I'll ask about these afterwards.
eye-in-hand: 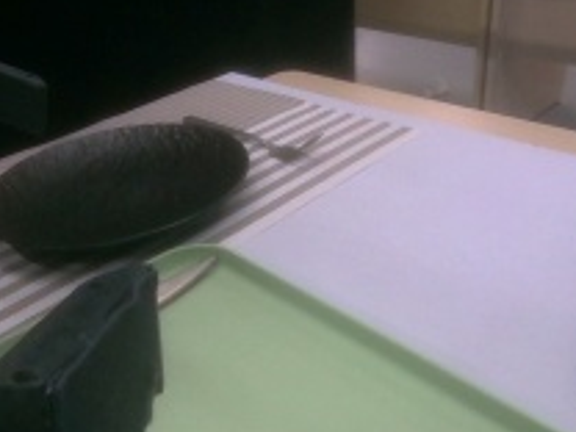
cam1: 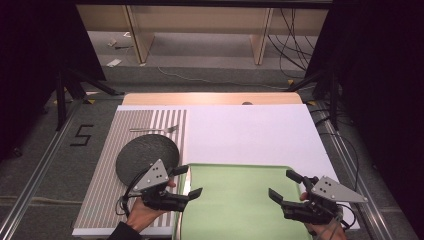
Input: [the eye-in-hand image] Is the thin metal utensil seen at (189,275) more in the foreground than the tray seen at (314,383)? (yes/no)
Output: no
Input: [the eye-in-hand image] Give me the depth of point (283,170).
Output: about 0.526 m
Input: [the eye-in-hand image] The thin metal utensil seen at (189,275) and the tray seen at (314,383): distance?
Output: about 0.129 m
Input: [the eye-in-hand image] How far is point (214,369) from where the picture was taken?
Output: about 0.322 m
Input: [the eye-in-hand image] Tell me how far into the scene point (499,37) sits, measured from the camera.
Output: about 1.437 m
